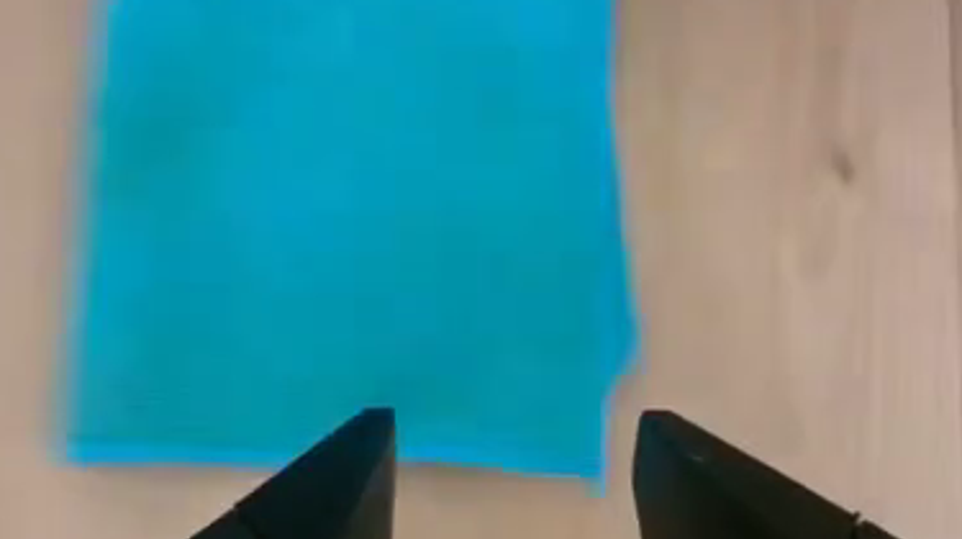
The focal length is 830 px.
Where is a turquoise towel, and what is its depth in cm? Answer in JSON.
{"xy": [352, 247], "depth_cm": 21.6}
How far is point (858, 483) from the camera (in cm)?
20.1
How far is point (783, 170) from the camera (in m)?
0.221
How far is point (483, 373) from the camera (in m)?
0.208
